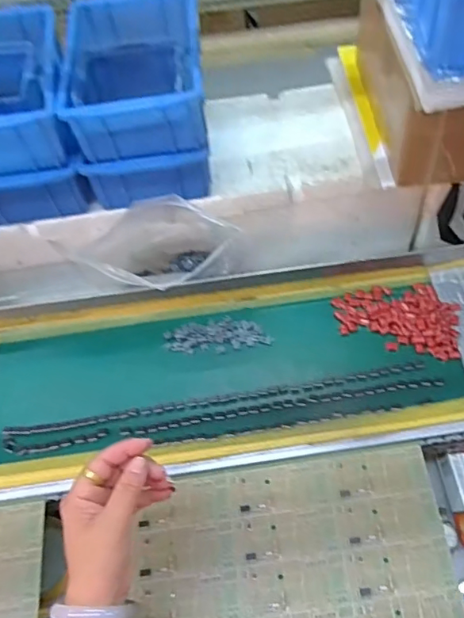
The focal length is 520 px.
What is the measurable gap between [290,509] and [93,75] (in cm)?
47.2

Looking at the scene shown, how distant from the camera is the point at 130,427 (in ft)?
1.692

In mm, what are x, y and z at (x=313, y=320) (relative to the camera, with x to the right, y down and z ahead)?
(92, 15, 576)

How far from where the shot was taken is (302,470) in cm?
48.2

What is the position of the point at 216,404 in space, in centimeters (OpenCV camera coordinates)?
(-1.6, 9.9, 52.0)

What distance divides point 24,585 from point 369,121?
1.977 feet

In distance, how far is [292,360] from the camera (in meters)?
0.544

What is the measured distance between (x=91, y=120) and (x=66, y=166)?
0.187 ft

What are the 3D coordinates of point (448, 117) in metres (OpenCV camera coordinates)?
(0.205, -0.176, 0.505)

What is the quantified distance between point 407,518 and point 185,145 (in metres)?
0.415

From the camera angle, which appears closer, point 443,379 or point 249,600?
point 249,600

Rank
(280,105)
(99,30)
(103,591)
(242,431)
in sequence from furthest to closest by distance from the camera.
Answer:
(280,105) → (99,30) → (242,431) → (103,591)

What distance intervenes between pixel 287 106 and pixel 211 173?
0.490ft

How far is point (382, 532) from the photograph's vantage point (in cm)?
43.7

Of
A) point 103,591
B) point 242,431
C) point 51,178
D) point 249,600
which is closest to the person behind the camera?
point 103,591

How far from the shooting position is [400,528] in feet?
1.433

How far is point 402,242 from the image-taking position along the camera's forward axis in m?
0.683

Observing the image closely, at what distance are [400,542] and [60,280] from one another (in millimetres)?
496

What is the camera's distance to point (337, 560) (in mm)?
428

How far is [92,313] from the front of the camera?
0.607 m

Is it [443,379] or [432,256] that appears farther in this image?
[432,256]

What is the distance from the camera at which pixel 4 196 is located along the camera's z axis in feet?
1.890

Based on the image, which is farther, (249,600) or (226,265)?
(226,265)
